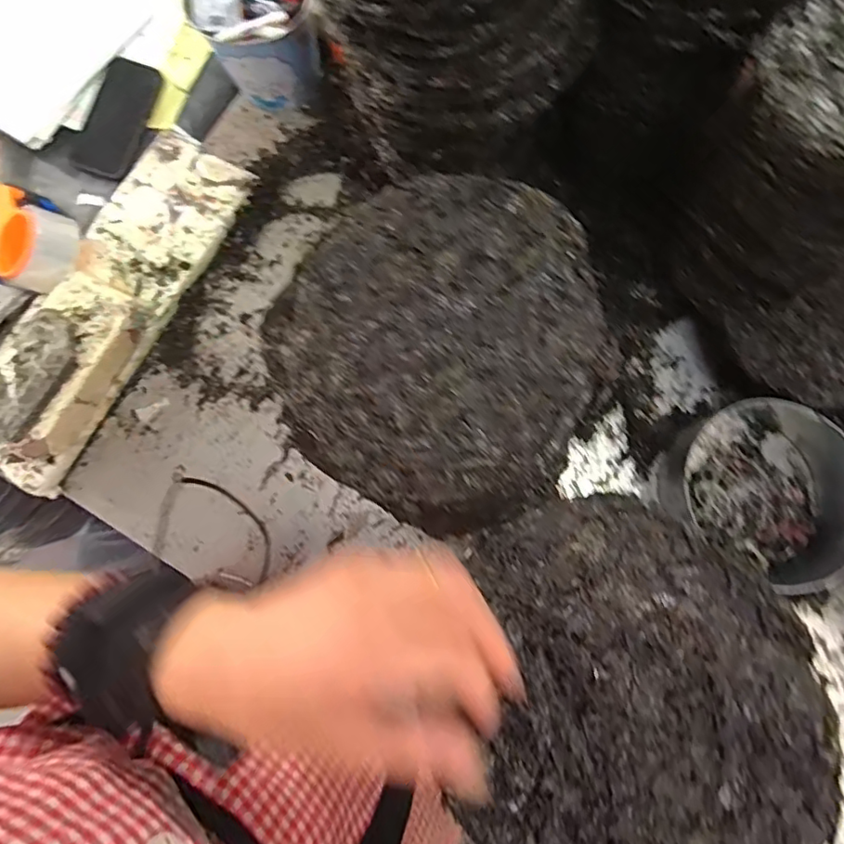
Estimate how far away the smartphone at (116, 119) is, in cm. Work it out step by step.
Edge pixels: (144, 65), (93, 175)
Physical size across the line of sight ~ 16.5 cm
Apparent size = sqrt((144 - 93)**2 + (175 - 65)**2) = 121 px
Focal length ~ 540 px
Distance = focal length * physical size / apparent size = 540 * 16.5 / 121 = 73.6 cm
